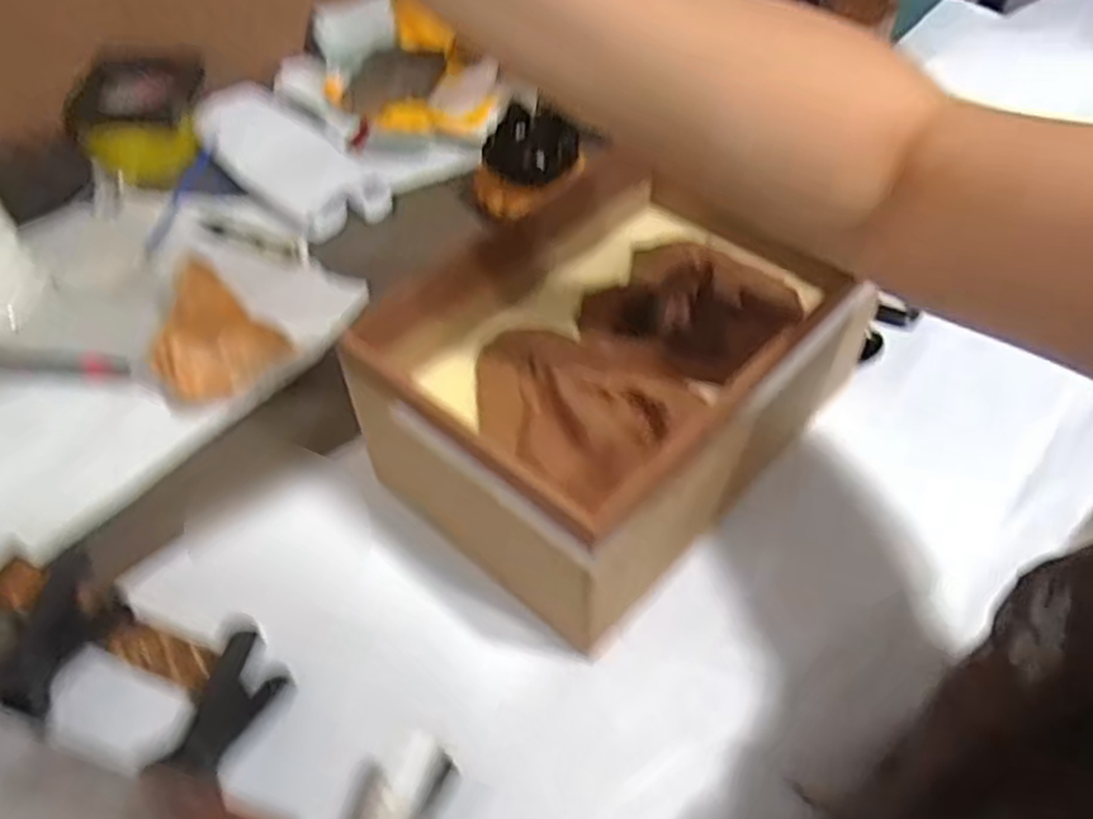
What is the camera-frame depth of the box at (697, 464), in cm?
49.3
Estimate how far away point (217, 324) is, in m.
0.53
